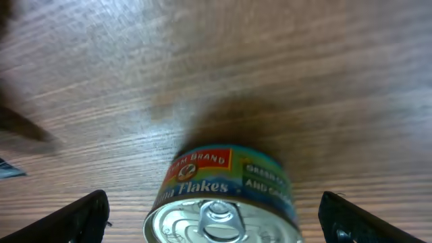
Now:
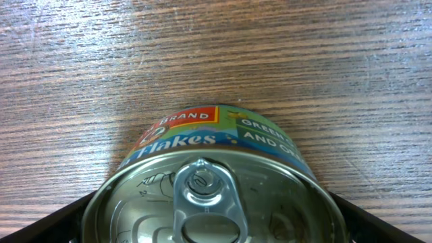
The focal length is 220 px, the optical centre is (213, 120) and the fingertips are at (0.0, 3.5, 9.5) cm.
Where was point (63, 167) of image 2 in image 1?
[128, 167]
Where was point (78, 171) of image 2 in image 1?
[138, 169]
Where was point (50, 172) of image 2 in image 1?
[119, 171]
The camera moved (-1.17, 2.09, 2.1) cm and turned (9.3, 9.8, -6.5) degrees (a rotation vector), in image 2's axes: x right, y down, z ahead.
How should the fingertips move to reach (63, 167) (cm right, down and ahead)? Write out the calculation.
Match in image 1: (128, 167)
Lens distortion: small
With the camera's turn undone = (128, 167) rotated by (-9.3, -9.8, 6.5) degrees = (68, 198)
Parallax in y = 198 - 167 = 31 px
Pixels from centre = 198 - 120 = 78 px
Depth = (focal length × move down - pixels from centre × move ahead) / parallax = (220 × 2.09 - 78 × 2.1) / 31 = (459.8 - 163.8) / 31 = 296 / 31 = 9.5 cm
Right of the camera = (x - centre x) × depth / focal length = (63 - 213) × 9.5 / 220 = -6.5 cm
Down from the camera = (y - centre y) × depth / focal length = (167 - 120) × 9.5 / 220 = 2.0 cm
From the fingertips = (right, down, depth) - fingertips = (-6.5, 2.0, 9.5) - (0.0, 3.5, 9.5) = (-6.5, -1.5, 0.0) cm
Would the fingertips close on that exact spot? no
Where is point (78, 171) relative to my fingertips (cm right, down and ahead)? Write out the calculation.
Match in image 1: (138, 169)
Lens distortion: small
With the camera's turn undone = (138, 169) rotated by (-9.3, -9.8, 6.5) degrees = (80, 202)
Parallax in y = 202 - 171 = 31 px
Pixels from centre = 202 - 120 = 82 px
Depth = (focal length × move down - pixels from centre × move ahead) / parallax = (220 × 2.09 - 82 × 2.1) / 31 = (459.8 - 172.2) / 31 = 287.6 / 31 = 9.3 cm
Right of the camera = (x - centre x) × depth / focal length = (78 - 213) × 9.3 / 220 = -5.7 cm
Down from the camera = (y - centre y) × depth / focal length = (171 - 120) × 9.3 / 220 = 2.2 cm
From the fingertips = (right, down, depth) - fingertips = (-5.7, 2.2, 9.3) - (0.0, 3.5, 9.5) = (-5.7, -1.3, -0.2) cm
Would the fingertips close on that exact spot? no
